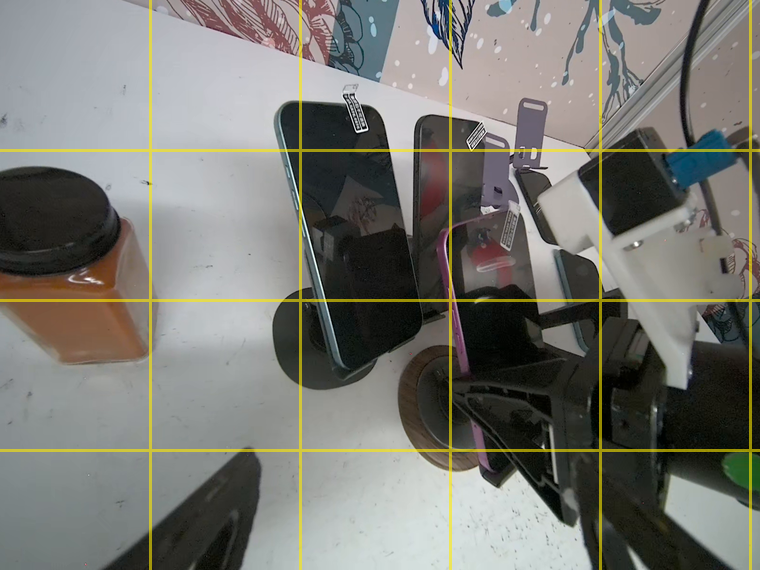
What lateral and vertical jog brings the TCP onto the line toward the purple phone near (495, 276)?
Right: 5.2 centimetres and up: 0.1 centimetres

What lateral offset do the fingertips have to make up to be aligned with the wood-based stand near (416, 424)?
Right: 0.4 centimetres

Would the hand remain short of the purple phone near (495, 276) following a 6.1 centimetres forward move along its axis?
Yes

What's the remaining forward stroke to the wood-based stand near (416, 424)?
11.0 centimetres

